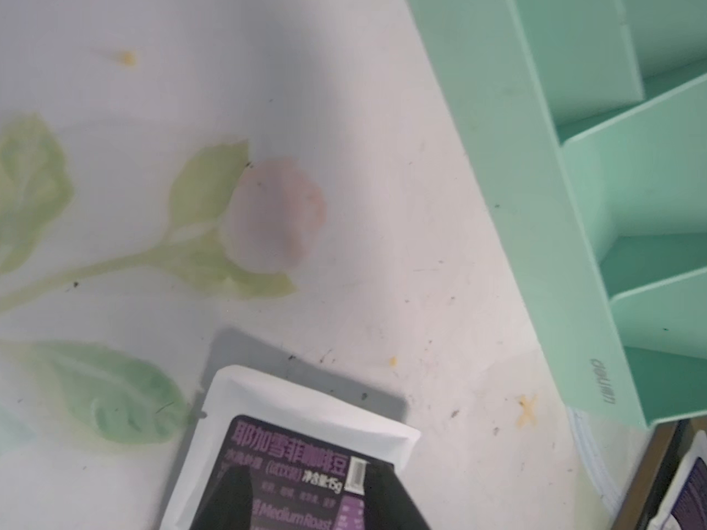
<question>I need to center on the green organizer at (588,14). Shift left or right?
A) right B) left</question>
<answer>A) right</answer>
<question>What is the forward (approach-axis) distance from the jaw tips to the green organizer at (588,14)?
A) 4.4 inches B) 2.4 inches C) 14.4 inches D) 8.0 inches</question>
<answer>A) 4.4 inches</answer>
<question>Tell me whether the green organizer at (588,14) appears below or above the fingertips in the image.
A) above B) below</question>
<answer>A) above</answer>
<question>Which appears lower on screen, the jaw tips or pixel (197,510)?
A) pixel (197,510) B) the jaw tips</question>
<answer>A) pixel (197,510)</answer>
